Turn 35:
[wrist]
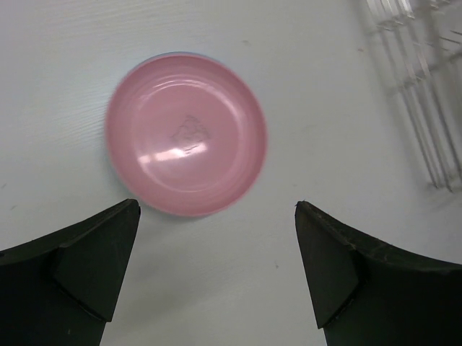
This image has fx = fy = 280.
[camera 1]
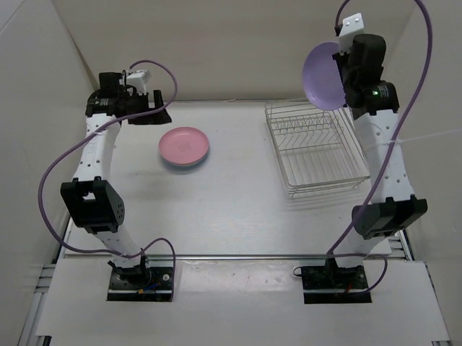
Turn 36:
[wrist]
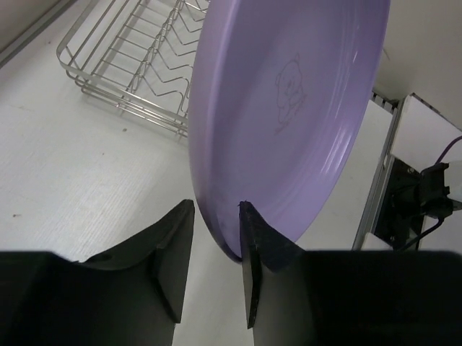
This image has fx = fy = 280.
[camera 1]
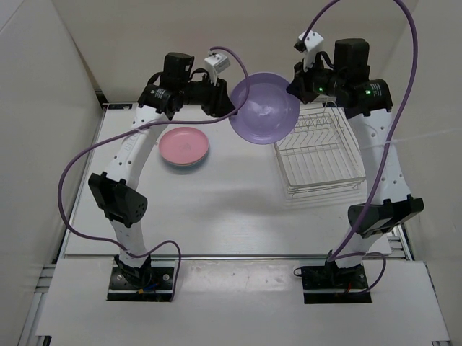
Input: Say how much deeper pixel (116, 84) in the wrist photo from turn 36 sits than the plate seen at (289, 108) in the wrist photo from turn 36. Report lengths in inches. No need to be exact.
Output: 12 inches
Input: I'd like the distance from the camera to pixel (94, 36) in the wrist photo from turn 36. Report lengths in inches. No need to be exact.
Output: 20 inches
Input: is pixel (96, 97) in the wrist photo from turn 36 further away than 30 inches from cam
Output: nope
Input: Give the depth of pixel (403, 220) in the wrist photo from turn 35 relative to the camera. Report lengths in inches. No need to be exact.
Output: 20 inches
